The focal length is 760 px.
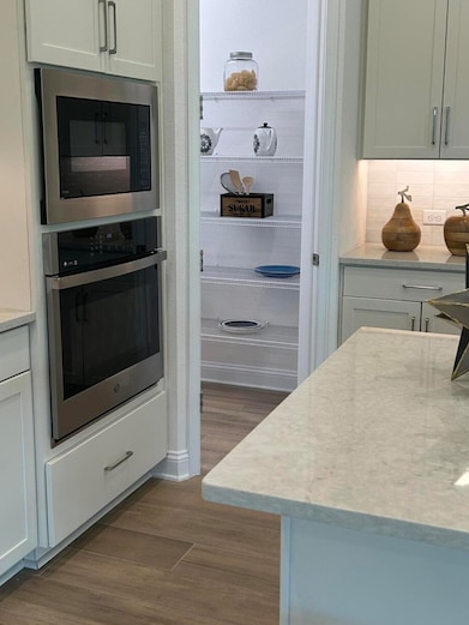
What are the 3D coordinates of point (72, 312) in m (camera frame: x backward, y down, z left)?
(-2.57, 0.00, 0.55)

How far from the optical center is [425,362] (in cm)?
179

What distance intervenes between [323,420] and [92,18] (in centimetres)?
176

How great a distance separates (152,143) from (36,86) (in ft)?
2.33

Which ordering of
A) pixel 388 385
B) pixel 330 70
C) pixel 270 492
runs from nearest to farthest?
pixel 270 492 < pixel 388 385 < pixel 330 70

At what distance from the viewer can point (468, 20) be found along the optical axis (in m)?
3.41

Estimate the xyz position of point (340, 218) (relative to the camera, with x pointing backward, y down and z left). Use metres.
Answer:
(-3.51, -0.44, -0.49)

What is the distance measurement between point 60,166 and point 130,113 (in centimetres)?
49

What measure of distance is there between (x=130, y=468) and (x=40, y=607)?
0.70 meters

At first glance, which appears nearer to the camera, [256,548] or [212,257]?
[256,548]

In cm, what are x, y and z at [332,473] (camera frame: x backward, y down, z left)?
(-117, 25, -15)

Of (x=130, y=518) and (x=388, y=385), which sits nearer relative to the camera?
(x=388, y=385)

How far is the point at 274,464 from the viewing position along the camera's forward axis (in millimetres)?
1199

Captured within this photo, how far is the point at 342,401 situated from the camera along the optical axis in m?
1.51

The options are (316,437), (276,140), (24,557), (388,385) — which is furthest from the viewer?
(276,140)

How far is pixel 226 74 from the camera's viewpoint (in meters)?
4.49

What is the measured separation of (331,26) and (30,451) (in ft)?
7.06

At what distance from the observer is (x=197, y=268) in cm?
317

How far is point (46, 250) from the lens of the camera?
2.41m

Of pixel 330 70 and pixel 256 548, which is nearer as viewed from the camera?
pixel 256 548

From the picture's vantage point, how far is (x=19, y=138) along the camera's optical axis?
2.31m

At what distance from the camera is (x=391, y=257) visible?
355 centimetres

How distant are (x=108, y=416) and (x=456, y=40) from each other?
230 centimetres
